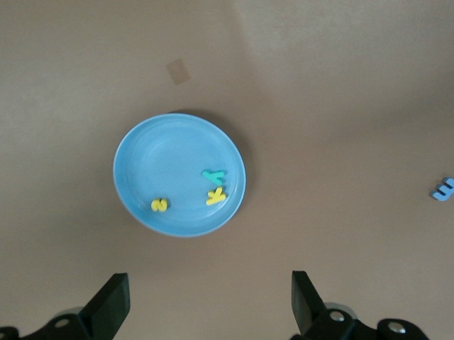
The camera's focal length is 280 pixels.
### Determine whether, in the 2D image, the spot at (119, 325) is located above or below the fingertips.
below

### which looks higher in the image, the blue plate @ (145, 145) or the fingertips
the blue plate @ (145, 145)

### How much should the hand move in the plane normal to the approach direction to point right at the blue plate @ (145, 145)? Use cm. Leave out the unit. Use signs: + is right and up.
-11.5, 8.2

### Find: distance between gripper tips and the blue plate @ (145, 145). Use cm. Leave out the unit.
29.1

